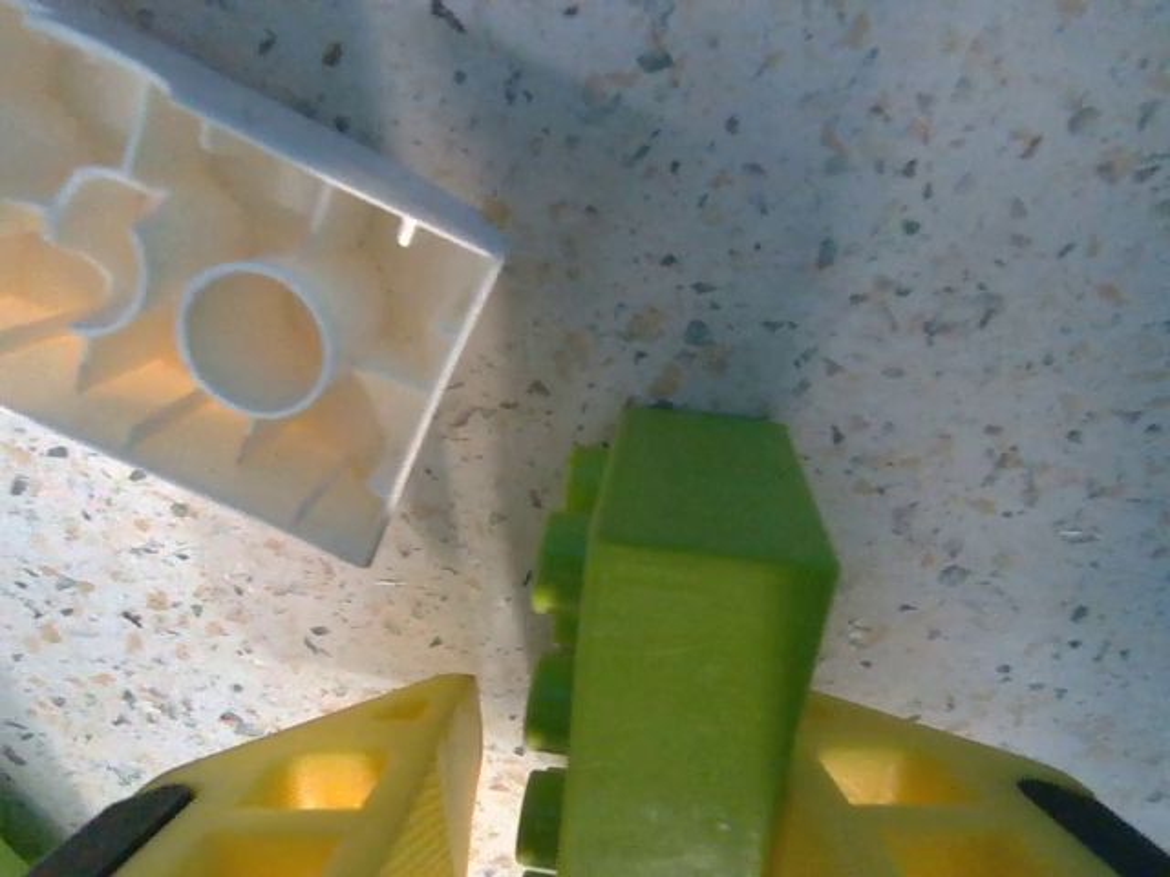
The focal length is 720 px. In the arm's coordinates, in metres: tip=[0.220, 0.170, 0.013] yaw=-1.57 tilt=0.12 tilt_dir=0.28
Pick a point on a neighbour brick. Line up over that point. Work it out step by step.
Neighbour brick: pixel (238, 348)
Spot straight below the gripper: (598, 711)
Gap right in the image ~ -0.029 m
Gap up in the image ~ 0.052 m
Image right, in the arm's axes = (cos(yaw), sin(yaw)) = (cos(-1.57), sin(-1.57)) = (0.001, -1.000)
Image up, in the arm's axes = (-sin(yaw), cos(yaw)) = (1.000, 0.001)
Move = gap right * image right + gap up * image up = -0.029 * (0.001, -1.000) + 0.052 * (1.000, 0.001) = (0.052, 0.029) m
New position = tip + move = (0.220, 0.170) + (0.052, 0.029) = (0.272, 0.199) m
Length of the move = sqrt(0.052**2 + 0.029**2) = 0.060 m
Lined up before moving (within 0.02 m)? 0.060 >= 0.02, so no
